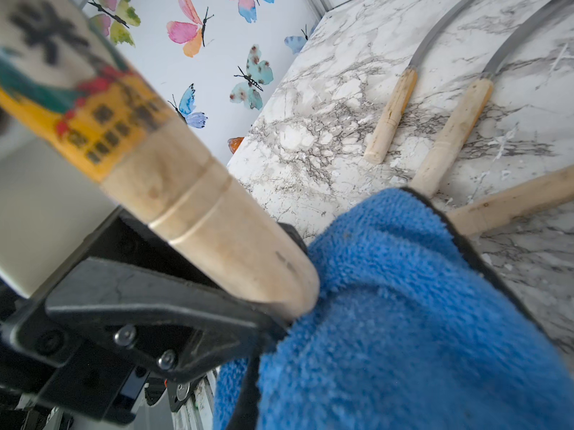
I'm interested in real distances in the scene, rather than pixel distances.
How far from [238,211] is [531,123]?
0.29m

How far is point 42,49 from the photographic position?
0.130ft

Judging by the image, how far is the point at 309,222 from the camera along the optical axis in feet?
1.11

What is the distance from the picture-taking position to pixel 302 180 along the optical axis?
39.0 centimetres

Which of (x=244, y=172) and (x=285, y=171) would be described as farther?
(x=244, y=172)

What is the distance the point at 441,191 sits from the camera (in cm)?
24.7

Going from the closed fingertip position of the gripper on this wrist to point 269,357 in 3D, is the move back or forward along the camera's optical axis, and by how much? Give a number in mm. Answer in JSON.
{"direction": "back", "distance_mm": 28}

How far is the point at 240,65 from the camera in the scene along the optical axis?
608 millimetres

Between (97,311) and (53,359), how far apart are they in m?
0.03

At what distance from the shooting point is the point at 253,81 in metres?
0.64

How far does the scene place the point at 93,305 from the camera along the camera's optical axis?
7.0cm

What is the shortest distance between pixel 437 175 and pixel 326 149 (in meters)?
0.18

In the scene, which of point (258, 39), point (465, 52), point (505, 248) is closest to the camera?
point (505, 248)

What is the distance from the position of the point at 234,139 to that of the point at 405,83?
0.46 metres

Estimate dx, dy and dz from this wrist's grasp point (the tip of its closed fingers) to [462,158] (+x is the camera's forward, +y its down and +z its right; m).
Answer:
(0.153, -0.102, 0.177)

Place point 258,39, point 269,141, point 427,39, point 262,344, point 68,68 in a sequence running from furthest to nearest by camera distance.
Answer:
point 258,39 > point 269,141 > point 427,39 > point 262,344 > point 68,68

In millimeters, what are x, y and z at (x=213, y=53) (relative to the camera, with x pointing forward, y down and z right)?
(566, -363, -178)

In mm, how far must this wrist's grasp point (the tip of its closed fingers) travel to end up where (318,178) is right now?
296

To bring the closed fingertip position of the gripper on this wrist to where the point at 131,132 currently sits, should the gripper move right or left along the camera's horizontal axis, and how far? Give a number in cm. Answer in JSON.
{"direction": "left", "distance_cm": 2.7}

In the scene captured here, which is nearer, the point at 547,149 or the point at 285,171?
the point at 547,149

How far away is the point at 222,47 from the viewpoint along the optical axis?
573 millimetres

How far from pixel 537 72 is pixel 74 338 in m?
0.39

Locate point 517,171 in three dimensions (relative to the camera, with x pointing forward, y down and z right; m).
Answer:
(0.215, -0.034, 0.193)

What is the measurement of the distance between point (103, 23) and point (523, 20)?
0.66 meters

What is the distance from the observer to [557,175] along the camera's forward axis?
0.18 metres

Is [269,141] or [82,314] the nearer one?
[82,314]

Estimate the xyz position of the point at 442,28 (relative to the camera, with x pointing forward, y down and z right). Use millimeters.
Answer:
(339, -237, 210)
